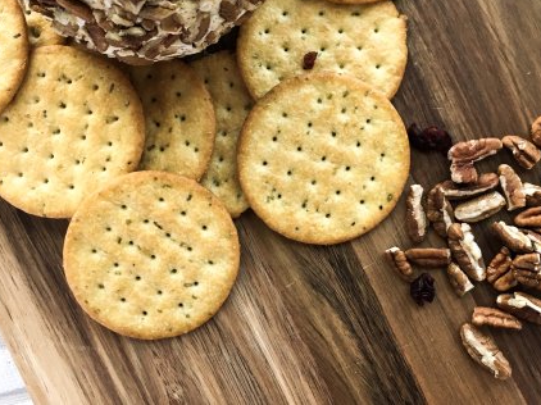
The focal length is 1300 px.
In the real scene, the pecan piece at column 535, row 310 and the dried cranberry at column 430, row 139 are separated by 3 inches, point to point.
